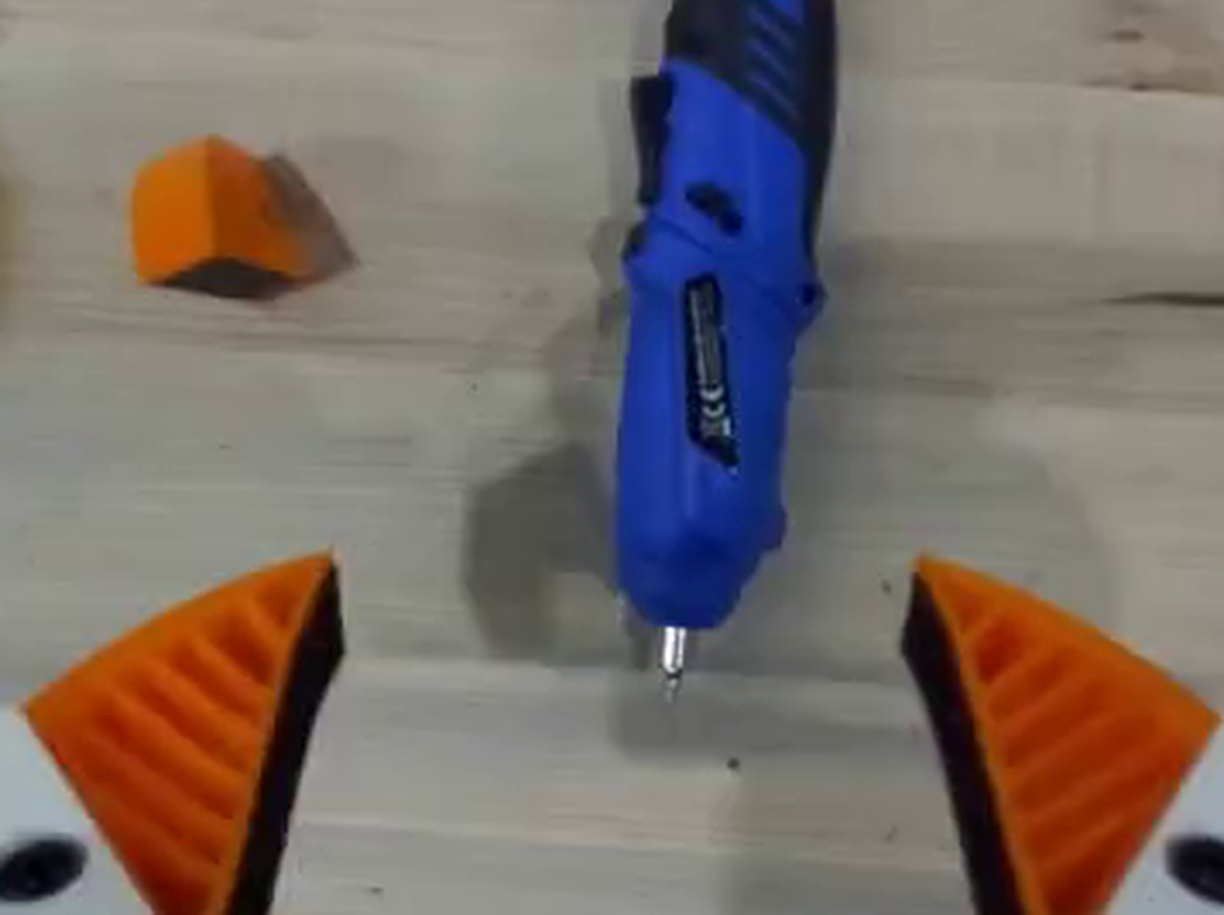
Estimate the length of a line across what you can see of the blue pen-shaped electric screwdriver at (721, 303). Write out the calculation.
Physical span ≈ 5.3 cm
Opposite edges: (630, 300), (822, 308)
Apparent span = √((822 − 630)² + (308 − 300)²) = 192 px
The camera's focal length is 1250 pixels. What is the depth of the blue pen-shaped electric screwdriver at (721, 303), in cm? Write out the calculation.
Depth = focal length × physical span ÷ apparent span = 1250 × 5.3 ÷ 192 = 34.5 cm
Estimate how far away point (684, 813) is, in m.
0.390
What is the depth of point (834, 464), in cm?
37.6
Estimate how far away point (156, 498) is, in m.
0.383
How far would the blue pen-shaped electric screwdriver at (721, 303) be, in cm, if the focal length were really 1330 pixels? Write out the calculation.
Depth = focal length × physical span ÷ apparent span = 1330 × 5.3 ÷ 192 = 36.7 cm
